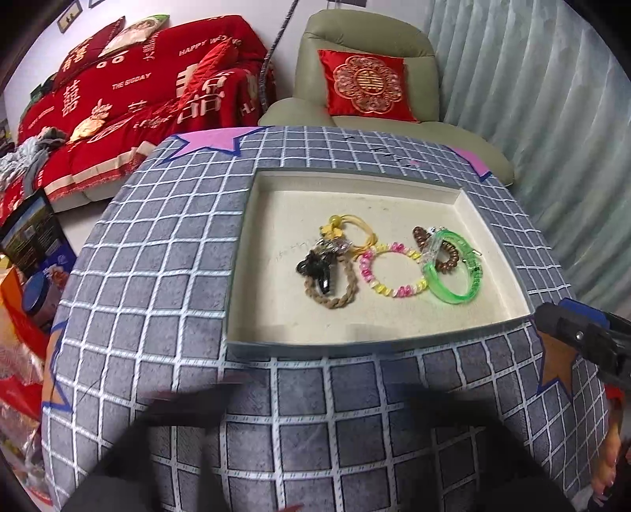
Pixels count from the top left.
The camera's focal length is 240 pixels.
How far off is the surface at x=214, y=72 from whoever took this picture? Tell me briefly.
In this image, the depth of the surface at x=214, y=72 is roughly 0.681 metres.
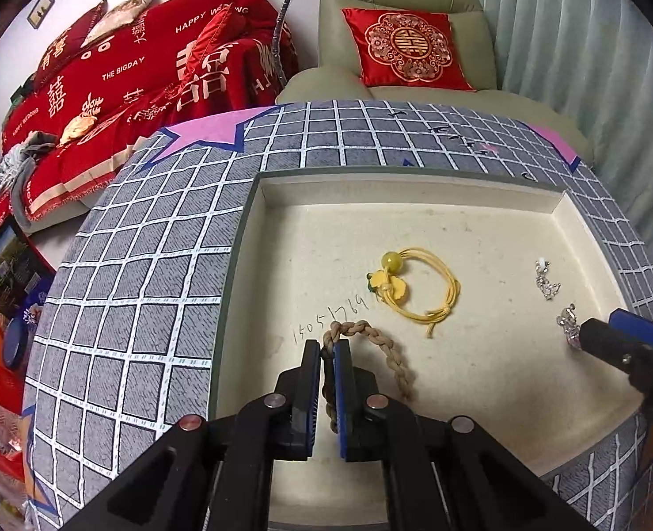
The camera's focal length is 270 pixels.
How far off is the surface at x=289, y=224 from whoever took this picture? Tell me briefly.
In this image, the depth of the surface at x=289, y=224 is roughly 0.202 metres.
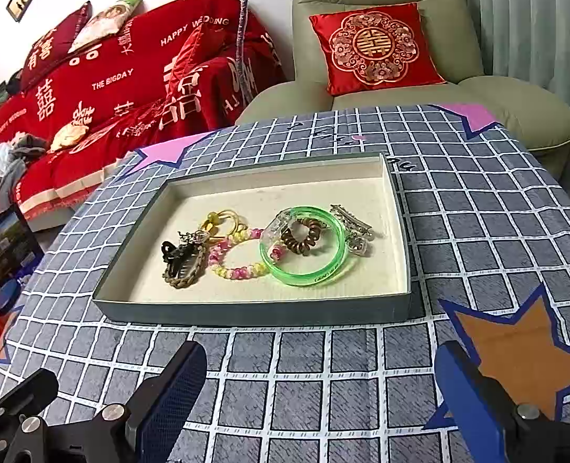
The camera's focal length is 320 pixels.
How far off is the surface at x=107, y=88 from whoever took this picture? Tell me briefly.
In this image, the depth of the surface at x=107, y=88 is roughly 1.550 metres.
